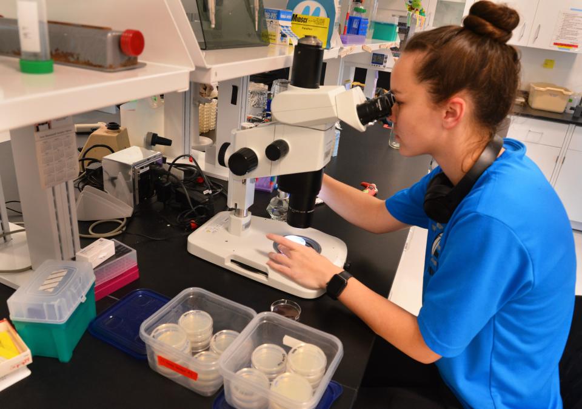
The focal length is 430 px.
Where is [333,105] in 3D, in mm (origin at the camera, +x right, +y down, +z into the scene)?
(90, -211, 917)

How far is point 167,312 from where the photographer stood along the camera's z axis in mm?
935

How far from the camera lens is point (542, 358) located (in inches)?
40.5

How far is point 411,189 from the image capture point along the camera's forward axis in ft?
4.50

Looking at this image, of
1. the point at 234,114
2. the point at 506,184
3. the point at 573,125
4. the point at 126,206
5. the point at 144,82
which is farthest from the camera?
the point at 573,125

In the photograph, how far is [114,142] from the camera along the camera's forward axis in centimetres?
163

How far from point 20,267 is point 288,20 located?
104 centimetres

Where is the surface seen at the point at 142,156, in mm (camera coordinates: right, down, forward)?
(-505, -164, 1458)

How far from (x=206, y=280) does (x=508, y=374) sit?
2.54 ft

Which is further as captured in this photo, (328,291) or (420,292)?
(420,292)

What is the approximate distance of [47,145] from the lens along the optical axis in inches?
35.6

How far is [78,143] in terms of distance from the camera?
75.0 inches

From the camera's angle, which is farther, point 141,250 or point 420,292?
point 420,292

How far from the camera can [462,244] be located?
87 centimetres

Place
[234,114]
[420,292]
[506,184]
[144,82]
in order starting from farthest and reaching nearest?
[420,292] → [234,114] → [506,184] → [144,82]

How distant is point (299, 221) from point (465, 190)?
0.41 metres

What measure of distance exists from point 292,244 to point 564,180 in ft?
12.6

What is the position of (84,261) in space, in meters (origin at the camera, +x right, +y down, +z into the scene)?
(-0.46, 0.13, 0.95)

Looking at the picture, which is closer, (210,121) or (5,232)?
(5,232)

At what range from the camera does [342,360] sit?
934 mm

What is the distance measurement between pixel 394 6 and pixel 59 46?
2423 mm

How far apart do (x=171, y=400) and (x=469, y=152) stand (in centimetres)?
83

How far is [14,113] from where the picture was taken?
1.67ft
